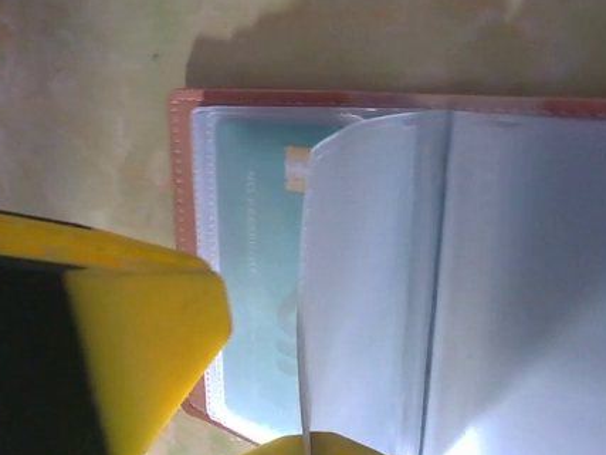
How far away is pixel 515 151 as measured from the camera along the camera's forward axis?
0.110 m

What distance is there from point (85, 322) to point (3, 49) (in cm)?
17.0

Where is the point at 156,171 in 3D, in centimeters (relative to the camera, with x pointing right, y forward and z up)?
(-4.7, 17.6, 1.8)

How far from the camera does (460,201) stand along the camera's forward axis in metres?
0.118

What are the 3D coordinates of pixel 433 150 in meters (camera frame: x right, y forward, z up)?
(0.028, 0.119, 0.017)

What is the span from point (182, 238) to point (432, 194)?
8.7 centimetres

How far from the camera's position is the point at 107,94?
181 mm

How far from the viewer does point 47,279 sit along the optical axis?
0.267ft

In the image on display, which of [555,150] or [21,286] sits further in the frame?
[555,150]

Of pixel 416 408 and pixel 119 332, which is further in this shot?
pixel 416 408

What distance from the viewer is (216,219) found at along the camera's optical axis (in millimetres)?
154

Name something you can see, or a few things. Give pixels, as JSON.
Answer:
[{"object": "clear sleeve", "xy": [366, 273]}]

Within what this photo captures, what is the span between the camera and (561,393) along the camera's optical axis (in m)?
0.113

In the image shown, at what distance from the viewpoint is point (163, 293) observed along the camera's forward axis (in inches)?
3.86

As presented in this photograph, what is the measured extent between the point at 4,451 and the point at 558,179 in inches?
4.17

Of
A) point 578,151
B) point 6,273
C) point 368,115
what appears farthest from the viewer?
point 368,115

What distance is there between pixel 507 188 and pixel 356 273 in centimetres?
3.6

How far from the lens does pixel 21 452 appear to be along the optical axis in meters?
0.082
